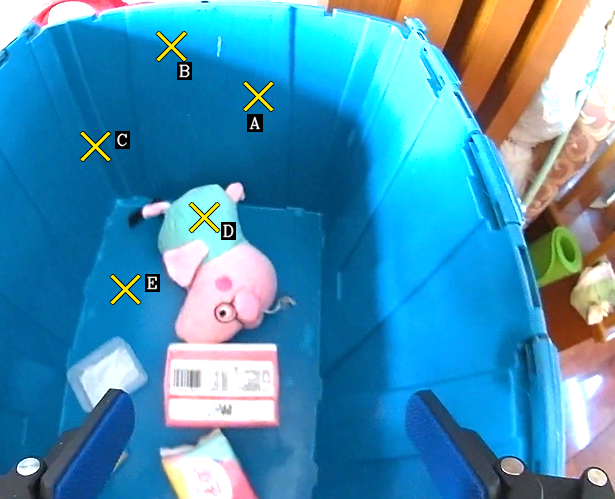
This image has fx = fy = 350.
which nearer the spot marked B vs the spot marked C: The spot marked B
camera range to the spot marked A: 11.4 inches
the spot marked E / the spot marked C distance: 6.4 inches
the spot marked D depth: 13.0 inches
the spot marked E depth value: 13.2 inches
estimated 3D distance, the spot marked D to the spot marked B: 6.7 inches
